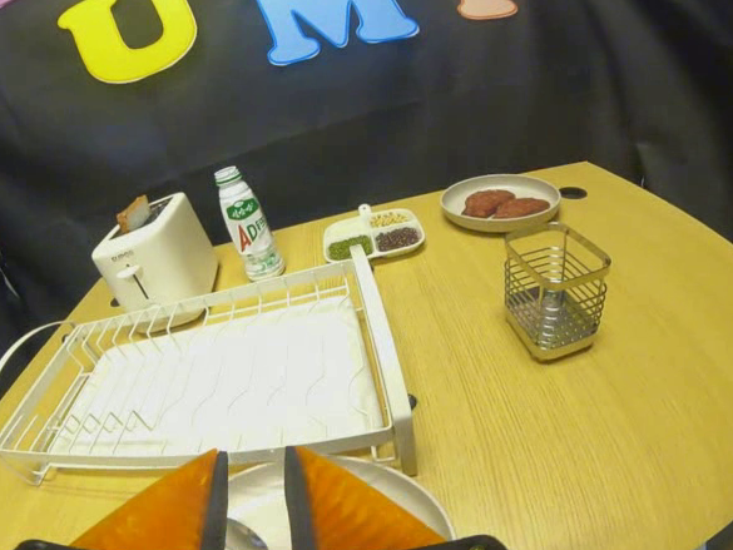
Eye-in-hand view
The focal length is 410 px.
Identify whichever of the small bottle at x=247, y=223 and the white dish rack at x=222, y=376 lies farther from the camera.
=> The small bottle.
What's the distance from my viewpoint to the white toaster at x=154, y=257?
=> Approx. 48.7 cm.
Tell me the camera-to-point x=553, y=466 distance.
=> Approx. 22.6 cm.
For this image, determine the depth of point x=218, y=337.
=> Approx. 48.3 cm.
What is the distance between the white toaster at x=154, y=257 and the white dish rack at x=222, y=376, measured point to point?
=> Approx. 21.5 cm.
